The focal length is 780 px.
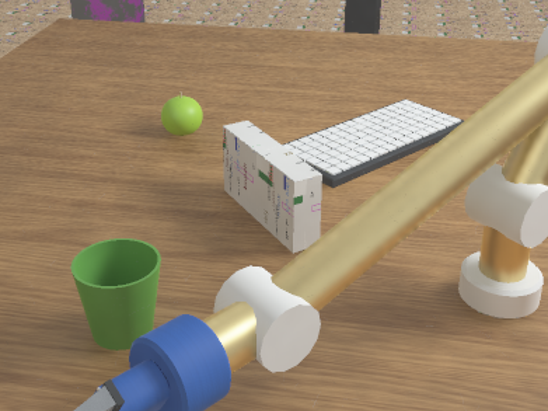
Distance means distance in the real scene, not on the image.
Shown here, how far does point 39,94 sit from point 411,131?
64.6 centimetres

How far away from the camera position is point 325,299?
2.188 ft

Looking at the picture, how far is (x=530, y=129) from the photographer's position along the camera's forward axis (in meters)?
0.724

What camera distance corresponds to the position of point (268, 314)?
63.2 cm

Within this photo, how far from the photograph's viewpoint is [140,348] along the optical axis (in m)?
0.596

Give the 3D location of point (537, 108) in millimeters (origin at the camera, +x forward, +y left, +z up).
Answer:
(719, -244, 90)

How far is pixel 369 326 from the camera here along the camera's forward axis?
0.799 m

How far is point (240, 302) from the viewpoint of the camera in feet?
2.141

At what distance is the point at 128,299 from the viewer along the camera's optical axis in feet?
2.380

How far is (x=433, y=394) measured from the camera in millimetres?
715

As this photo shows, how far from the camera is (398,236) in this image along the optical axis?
2.242 feet

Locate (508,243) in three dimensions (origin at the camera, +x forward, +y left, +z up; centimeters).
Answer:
(78.2, -23.2, -3.7)

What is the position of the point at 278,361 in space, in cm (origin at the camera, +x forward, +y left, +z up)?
(64.9, -0.3, -12.7)
